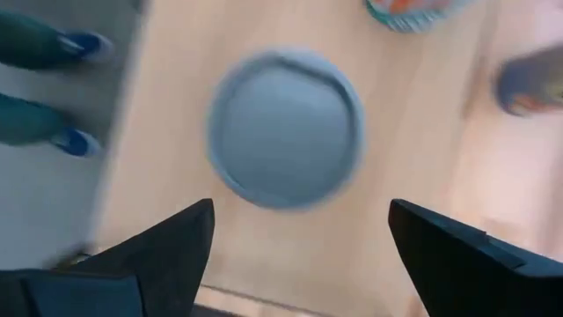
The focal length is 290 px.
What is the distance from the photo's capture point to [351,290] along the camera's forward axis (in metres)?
0.335

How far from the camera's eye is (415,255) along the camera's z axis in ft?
0.301

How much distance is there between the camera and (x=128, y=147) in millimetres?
313

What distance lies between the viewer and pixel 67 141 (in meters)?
0.984

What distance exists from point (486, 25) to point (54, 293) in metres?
0.414

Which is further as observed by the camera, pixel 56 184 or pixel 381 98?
pixel 56 184

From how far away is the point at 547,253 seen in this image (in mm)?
338

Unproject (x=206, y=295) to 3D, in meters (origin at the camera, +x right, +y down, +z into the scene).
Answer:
(-0.084, 0.157, 0.328)

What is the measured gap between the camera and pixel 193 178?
31.8cm

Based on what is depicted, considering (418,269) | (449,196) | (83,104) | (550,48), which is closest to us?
(418,269)

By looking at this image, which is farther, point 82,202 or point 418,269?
point 82,202

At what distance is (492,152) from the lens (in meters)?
0.325

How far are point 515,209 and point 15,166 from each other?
4.920 ft

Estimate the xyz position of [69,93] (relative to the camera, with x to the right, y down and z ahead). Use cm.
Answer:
(-80.5, -25.5, 109.0)

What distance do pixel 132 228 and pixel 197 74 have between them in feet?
0.613

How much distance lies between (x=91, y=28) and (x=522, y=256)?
54.72 inches

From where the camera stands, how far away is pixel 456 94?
318mm

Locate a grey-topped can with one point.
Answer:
(285,128)
